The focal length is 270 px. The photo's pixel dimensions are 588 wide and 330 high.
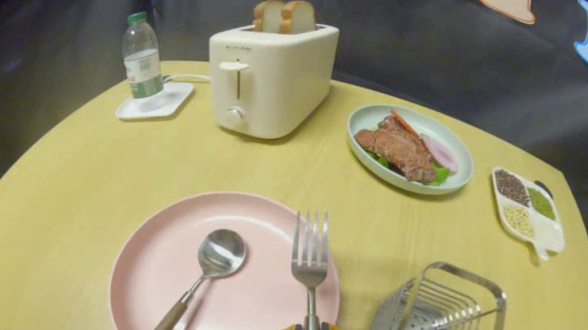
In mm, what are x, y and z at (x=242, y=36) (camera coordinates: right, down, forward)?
(-66, -188, 301)

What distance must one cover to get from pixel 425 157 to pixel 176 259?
0.318 metres

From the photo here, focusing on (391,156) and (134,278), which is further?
(391,156)

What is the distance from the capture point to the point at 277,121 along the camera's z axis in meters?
0.367

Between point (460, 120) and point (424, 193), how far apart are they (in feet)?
1.243

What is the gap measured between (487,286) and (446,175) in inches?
9.06

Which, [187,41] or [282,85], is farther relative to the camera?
[187,41]

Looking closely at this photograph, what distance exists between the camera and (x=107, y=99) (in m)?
0.517

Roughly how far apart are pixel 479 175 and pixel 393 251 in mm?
258

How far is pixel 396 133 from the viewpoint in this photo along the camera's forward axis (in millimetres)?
377

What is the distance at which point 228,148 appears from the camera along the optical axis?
381mm

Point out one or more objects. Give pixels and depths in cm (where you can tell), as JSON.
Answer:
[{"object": "silver metal fork", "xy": [310, 255]}, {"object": "silver wire cutlery holder", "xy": [443, 322]}, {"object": "wooden-handled spoon", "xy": [186, 303], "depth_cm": 19.2}]

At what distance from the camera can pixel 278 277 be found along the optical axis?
23.5 centimetres

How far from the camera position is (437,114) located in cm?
52.9

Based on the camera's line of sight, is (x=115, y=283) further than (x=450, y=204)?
No

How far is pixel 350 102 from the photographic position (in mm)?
514

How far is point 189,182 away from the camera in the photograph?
1.074 ft

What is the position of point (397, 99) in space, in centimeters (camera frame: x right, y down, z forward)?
(22.0, -17.7, 55.8)
